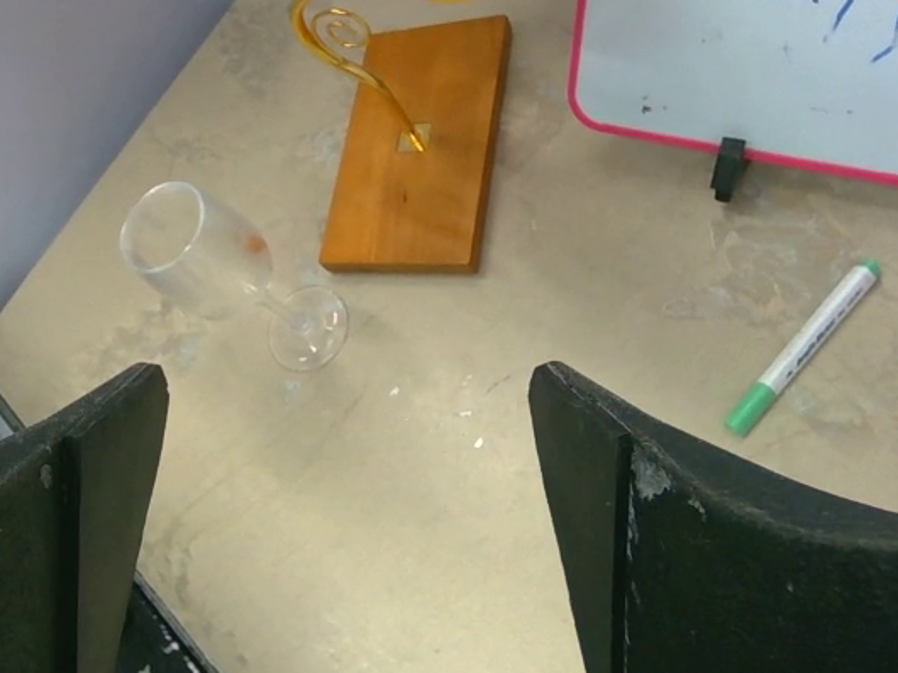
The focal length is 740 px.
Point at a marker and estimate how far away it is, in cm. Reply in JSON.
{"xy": [861, 278], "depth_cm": 40.8}
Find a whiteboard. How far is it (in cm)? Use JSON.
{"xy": [817, 21], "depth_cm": 38.9}
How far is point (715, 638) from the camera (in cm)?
7.4
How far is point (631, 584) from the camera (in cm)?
9.7
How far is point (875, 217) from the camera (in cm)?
42.4
